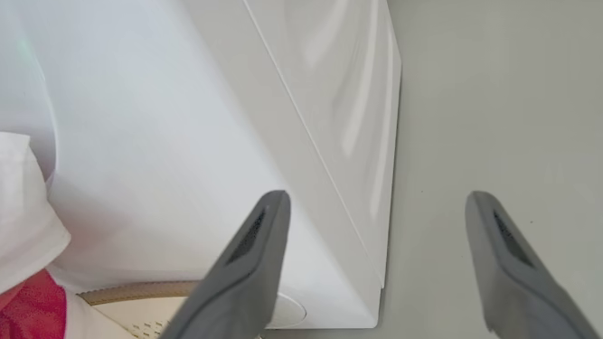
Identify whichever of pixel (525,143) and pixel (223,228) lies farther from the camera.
pixel (525,143)
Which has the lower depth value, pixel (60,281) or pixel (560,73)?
pixel (60,281)
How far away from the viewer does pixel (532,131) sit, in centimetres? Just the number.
49.8
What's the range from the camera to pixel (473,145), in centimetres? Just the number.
52.0
